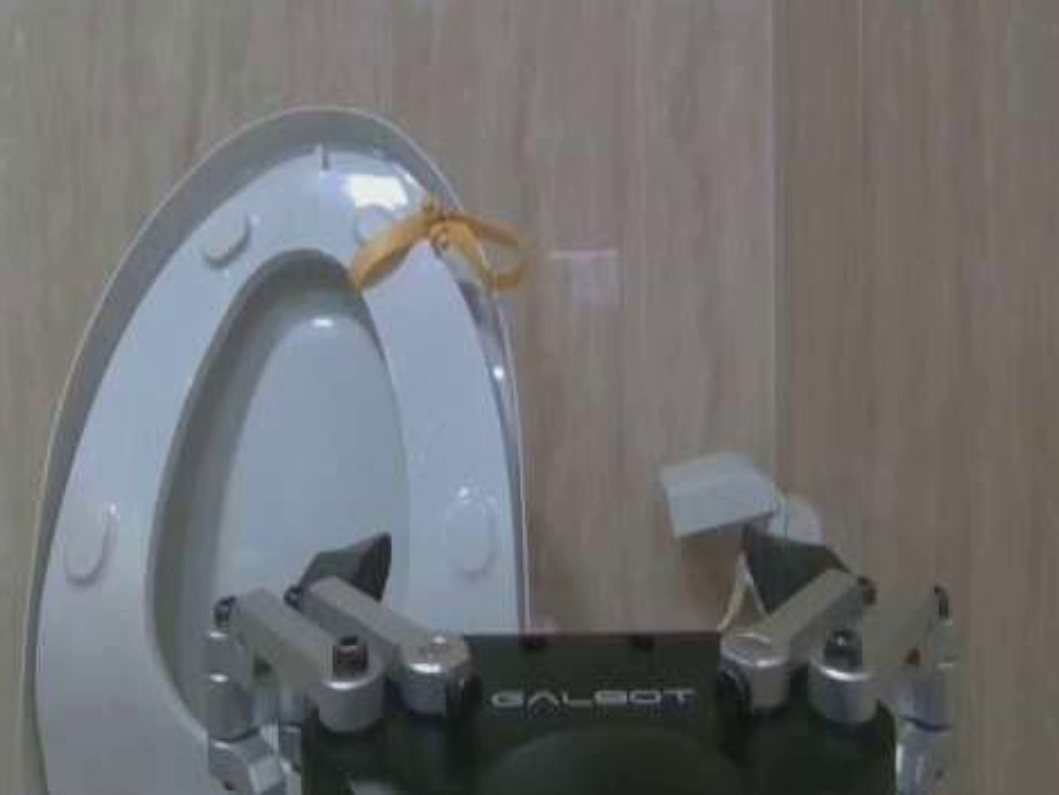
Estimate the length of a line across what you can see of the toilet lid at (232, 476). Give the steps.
Actual size ≈ 38.3 cm
Edge pixels: (46, 476), (519, 476)
Size in pixels = 519 − 46 = 473 px
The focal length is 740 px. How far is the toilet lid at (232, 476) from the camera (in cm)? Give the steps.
Depth = focal length × actual size ÷ size in pixels = 740 × 38.3 ÷ 473 = 59.9 cm
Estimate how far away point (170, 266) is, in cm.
62.9
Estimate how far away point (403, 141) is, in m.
0.656
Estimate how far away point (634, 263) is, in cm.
88.9
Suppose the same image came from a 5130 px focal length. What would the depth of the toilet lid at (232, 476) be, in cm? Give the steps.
Depth = focal length × actual size ÷ size in pixels = 5130 × 38.3 ÷ 473 = 415.4 cm
